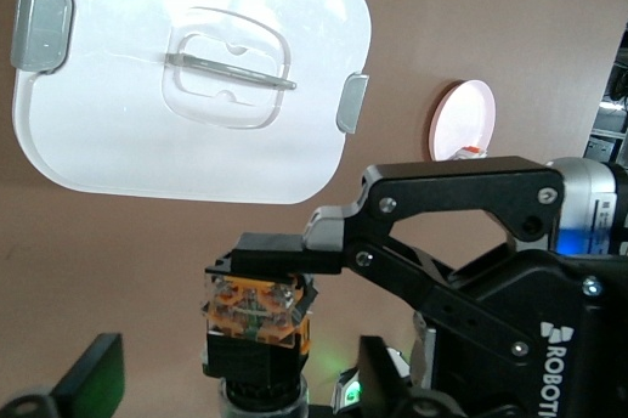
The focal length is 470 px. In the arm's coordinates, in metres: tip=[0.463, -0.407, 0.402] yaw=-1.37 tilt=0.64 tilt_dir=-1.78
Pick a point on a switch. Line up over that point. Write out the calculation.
Switch: at (255, 320)
Going straight down, the gripper lands at: (240, 366)
Error right in the picture ≈ 0.004 m
Error up in the picture ≈ 0.020 m
Picture right, in the arm's axes = (cos(yaw), sin(yaw)) = (cos(-1.37), sin(-1.37)) = (0.199, -0.980)
Picture up, in the arm's axes = (-sin(yaw), cos(yaw)) = (0.980, 0.199)
Move = error right * picture right + error up * picture up = 0.004 * (0.199, -0.980) + 0.020 * (0.980, 0.199) = (0.020, 0.000) m
Target = tip + move = (0.463, -0.407) + (0.020, 0.000) = (0.483, -0.407) m
Distance to move = sqrt(0.020^2 + 0.000^2) = 0.02000 m
Lined up already (within 0.02 m)? 0.02000 >= 0.02, so no
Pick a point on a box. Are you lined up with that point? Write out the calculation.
Box: at (193, 62)
Going straight down, the gripper lands at: (240, 366)
Error right in the picture ≈ 0.109 m (measured in the arm's xy plane; from this camera angle, the point appears left of the landing spot)
Error up in the picture ≈ 0.087 m
Picture right, in the arm's axes = (cos(yaw), sin(yaw)) = (cos(-1.37), sin(-1.37)) = (0.199, -0.980)
Picture up, in the arm's axes = (-sin(yaw), cos(yaw)) = (0.980, 0.199)
Move = error right * picture right + error up * picture up = 0.109 * (0.199, -0.980) + 0.087 * (0.980, 0.199) = (0.107, -0.090) m
Target = tip + move = (0.463, -0.407) + (0.107, -0.090) = (0.570, -0.497) m
Distance to move = sqrt(0.107^2 + (-0.090)^2) = 0.140 m
Lined up (within 0.02 m)? 0.140 >= 0.02, so no
